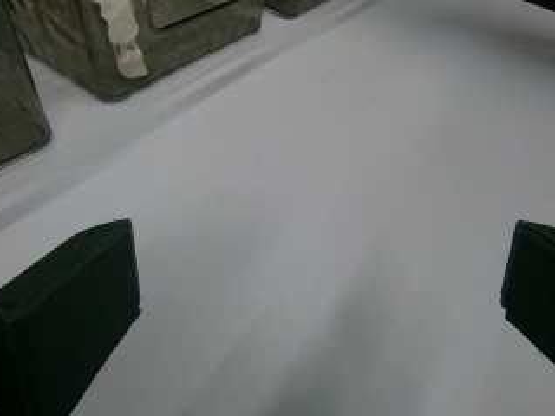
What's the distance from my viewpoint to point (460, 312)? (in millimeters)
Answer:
Roughly 169 mm from the viewpoint.
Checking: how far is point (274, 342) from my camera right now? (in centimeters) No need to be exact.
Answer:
It's roughly 15 cm from the lens.
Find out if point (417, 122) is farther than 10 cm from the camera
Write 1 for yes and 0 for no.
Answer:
1
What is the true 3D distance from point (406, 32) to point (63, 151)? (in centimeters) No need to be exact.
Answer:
Straight line: 31 cm.
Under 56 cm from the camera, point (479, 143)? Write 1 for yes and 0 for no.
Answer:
1
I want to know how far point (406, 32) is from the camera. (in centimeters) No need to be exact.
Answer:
Roughly 35 cm from the viewpoint.
